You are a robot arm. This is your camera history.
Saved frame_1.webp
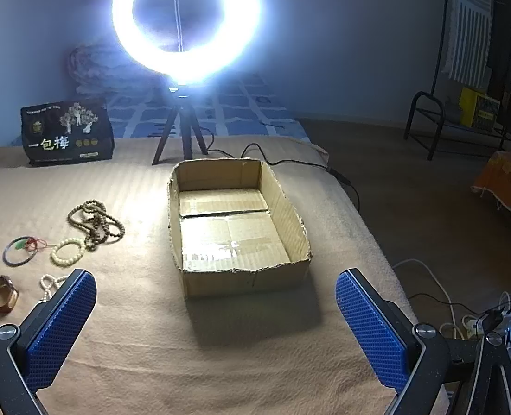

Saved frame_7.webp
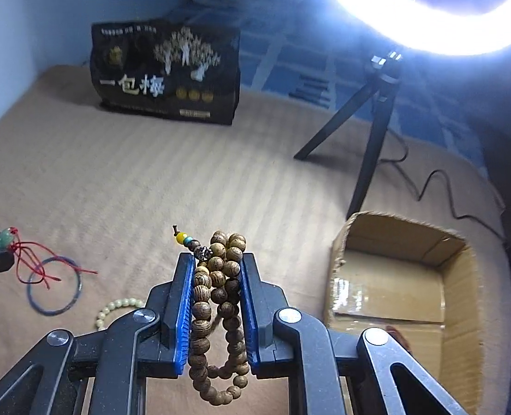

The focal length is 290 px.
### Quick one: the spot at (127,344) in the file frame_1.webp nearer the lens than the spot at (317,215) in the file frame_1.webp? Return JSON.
{"value": true}

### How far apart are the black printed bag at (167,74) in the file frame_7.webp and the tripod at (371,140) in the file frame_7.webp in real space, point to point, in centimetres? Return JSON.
{"value_cm": 29.1}

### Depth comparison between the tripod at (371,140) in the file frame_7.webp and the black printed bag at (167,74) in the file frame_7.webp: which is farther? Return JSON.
{"value": "black printed bag"}

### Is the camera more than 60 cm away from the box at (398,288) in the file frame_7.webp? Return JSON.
{"value": false}

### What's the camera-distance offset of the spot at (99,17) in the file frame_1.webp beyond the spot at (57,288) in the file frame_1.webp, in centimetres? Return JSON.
{"value_cm": 76.6}

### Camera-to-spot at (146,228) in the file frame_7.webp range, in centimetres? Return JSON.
{"value_cm": 30.4}

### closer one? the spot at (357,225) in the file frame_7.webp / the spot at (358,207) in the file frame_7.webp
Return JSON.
{"value": "spot at (357,225) in the file frame_7.webp"}

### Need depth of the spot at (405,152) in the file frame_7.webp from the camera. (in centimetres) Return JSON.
{"value_cm": 43.4}

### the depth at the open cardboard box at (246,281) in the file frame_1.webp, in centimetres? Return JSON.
{"value_cm": 33.0}

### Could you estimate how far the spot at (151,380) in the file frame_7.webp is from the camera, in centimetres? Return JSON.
{"value_cm": 21.1}

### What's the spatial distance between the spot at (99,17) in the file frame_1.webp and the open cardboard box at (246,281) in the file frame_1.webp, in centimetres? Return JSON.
{"value_cm": 153.6}

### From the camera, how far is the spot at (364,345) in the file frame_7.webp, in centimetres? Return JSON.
{"value_cm": 7.1}

